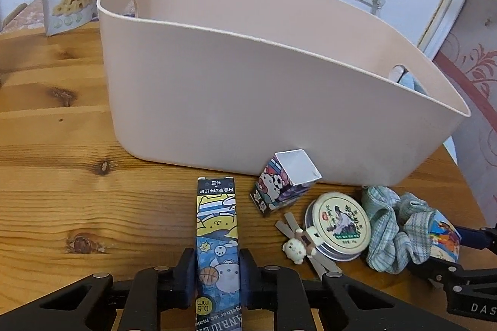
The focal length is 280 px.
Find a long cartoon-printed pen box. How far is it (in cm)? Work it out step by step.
Position in the image: (217, 228)
Opposite edges: (195, 255), (238, 255)
Span in the image = 238 - 195 = 43 px
Real span ~ 2.1 cm
Depth = focal length * real span / span in the image = 280 * 2.1 / 43 = 13.7 cm
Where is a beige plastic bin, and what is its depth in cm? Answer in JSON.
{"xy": [256, 93], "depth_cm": 14.1}
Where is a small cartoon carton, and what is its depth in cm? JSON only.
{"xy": [284, 183], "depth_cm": 16.9}
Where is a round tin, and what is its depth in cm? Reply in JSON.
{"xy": [339, 224], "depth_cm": 18.7}
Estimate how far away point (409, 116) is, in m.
0.15
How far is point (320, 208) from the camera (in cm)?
19.2
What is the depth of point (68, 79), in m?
0.26
